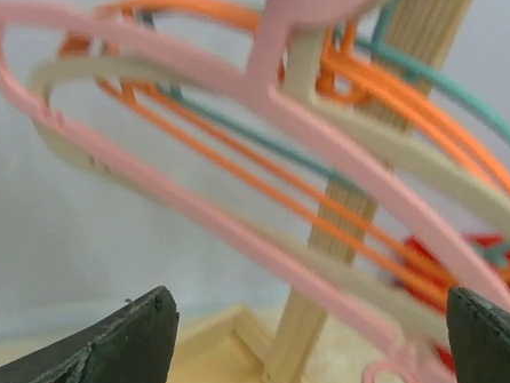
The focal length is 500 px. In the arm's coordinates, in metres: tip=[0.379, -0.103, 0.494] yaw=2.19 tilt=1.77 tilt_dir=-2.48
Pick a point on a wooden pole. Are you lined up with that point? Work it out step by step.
Wooden pole: pixel (429, 13)
Spot straight below the gripper: below the picture
Offset right in the picture: about 0.065 m
Offset up in the picture: about 0.215 m
Picture right, in the arm's axes = (cos(yaw), sin(yaw)) = (cos(2.19), sin(2.19)) = (-0.580, 0.814)
Picture up, in the arm's axes = (-sin(yaw), cos(yaw)) = (-0.814, -0.580)
Move = offset right * picture right + offset up * picture up = 0.065 * (-0.580, 0.814) + 0.215 * (-0.814, -0.580) = (-0.213, -0.072) m
Goal = tip + move = (0.379, -0.103) + (-0.213, -0.072) = (0.166, -0.175) m
Distance to move = sqrt((-0.213)^2 + (-0.072)^2) = 0.225 m
Lined up (within 0.02 m)? 0.225 >= 0.02, so no
